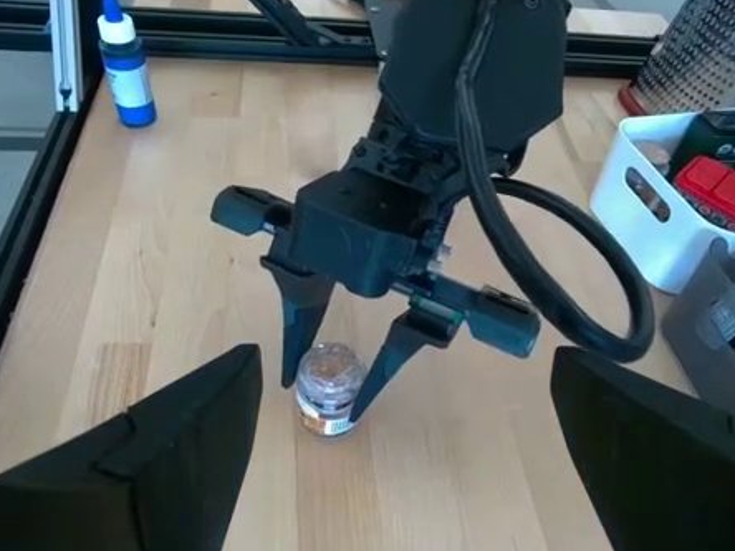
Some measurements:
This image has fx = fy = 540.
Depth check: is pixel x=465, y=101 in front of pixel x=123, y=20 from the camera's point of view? yep
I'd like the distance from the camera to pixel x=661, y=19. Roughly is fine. approximately 0.77 meters
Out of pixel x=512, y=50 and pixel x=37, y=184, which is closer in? pixel x=512, y=50
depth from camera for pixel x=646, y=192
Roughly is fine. approximately 0.43 meters
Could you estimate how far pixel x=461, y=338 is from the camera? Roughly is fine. approximately 0.39 meters
